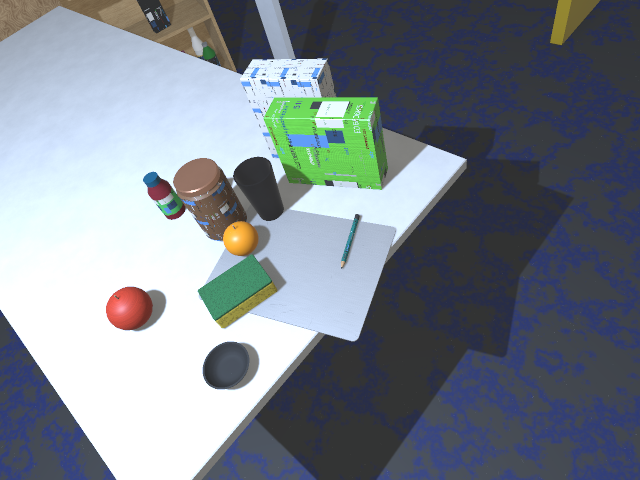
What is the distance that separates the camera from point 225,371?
703 mm

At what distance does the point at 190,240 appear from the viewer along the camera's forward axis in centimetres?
89.1

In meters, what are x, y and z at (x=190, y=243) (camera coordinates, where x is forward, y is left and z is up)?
(0.886, 0.256, -0.007)

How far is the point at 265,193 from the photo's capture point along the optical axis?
0.80 m

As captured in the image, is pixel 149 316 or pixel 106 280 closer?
pixel 149 316

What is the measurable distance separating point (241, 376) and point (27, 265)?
0.59 meters

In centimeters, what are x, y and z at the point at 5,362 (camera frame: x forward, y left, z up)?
(164.8, 115.6, -45.0)

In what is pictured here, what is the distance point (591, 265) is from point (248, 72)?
116.6 cm

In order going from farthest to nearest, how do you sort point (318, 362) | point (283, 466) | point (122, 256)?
point (318, 362), point (283, 466), point (122, 256)

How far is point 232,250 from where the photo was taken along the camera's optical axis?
0.80m

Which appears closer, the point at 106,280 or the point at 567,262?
the point at 106,280

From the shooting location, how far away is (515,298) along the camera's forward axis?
135.9 centimetres

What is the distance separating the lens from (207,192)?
768 mm

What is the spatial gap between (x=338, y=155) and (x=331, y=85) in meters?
0.14

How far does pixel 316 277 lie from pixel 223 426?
27.3cm

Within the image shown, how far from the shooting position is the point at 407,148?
907 mm

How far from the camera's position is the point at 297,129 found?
0.79 meters
